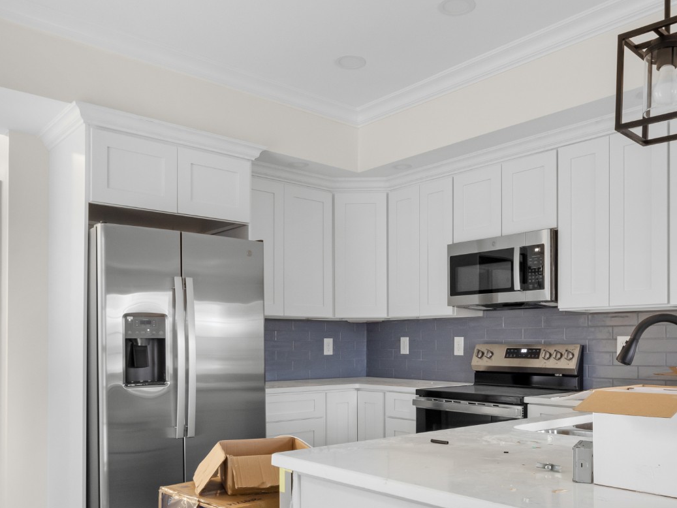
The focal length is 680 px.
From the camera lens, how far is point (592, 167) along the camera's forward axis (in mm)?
3506

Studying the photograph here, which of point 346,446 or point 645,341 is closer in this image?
point 346,446

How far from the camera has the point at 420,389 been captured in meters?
4.00

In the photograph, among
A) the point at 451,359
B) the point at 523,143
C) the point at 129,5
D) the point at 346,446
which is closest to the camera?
the point at 346,446

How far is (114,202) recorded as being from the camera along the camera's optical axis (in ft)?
11.1

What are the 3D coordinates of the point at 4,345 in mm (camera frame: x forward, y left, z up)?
(3659, 1759, -490)

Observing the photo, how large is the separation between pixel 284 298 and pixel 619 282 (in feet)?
6.88

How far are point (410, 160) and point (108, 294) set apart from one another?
2.01 metres

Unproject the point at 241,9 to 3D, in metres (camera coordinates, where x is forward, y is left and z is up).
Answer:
(3.22, 0.43, 1.10)

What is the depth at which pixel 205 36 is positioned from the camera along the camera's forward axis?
350cm

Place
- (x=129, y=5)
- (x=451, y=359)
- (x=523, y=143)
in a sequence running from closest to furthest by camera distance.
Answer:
(x=129, y=5) → (x=523, y=143) → (x=451, y=359)

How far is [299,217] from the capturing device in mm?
4606

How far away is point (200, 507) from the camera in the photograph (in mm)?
2071

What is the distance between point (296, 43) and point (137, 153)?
3.19 feet

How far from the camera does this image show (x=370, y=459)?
145 cm

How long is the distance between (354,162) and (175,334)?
1.83 m

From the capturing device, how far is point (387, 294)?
15.1 feet

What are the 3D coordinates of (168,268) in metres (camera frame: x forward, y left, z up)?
(3.38, 0.83, -0.08)

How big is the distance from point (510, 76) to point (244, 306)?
1.85 meters

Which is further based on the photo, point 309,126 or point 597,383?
point 309,126

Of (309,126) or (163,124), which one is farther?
(309,126)

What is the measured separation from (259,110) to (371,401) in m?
1.95

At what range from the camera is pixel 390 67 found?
3.83 metres
